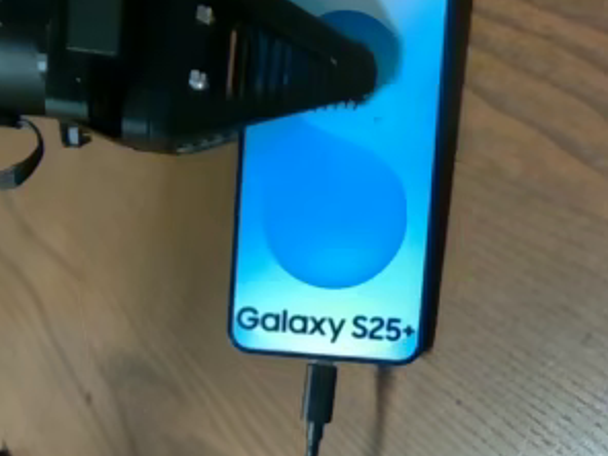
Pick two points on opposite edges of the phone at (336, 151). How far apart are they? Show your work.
Actual size ≈ 7.9 cm
Edge pixels: (241, 144), (452, 161)
Size in pixels = sqrt((452 - 241)^2 + (161 - 144)^2) = 212 px
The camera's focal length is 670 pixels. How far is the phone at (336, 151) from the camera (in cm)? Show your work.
Depth = focal length * actual size / size in pixels = 670 * 7.9 / 212 = 25.0 cm
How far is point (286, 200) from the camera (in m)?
0.249
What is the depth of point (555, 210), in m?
0.220
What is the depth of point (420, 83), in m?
0.240
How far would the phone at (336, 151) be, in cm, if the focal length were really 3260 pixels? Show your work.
Depth = focal length * actual size / size in pixels = 3260 * 7.9 / 212 = 121.5 cm
